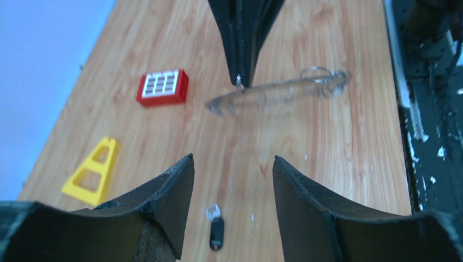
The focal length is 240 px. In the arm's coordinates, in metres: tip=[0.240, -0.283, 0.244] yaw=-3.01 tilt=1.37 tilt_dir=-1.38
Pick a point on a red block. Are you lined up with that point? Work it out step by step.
Red block: pixel (162, 88)
Going straight down, the gripper lands at: (277, 214)
Error right in the picture: about -0.202 m
Error up in the picture: about 0.240 m
Picture right, in the arm's axes = (cos(yaw), sin(yaw)) = (cos(-3.01), sin(-3.01)) = (-0.991, -0.131)
Picture up, in the arm's axes = (-sin(yaw), cos(yaw)) = (0.131, -0.991)
Move = error right * picture right + error up * picture up = -0.202 * (-0.991, -0.131) + 0.240 * (0.131, -0.991) = (0.232, -0.211) m
Target = tip + move = (0.240, -0.283) + (0.232, -0.211) = (0.472, -0.494) m
Distance to move = sqrt(0.232^2 + (-0.211)^2) = 0.314 m
Lined up (within 0.02 m)? 0.314 >= 0.02, so no
